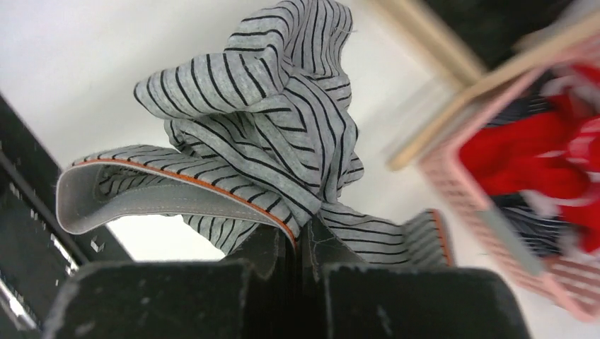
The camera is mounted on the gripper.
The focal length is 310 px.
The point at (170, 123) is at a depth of 5 inches.
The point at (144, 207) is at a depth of 5 inches.
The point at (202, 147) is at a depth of 5 inches.
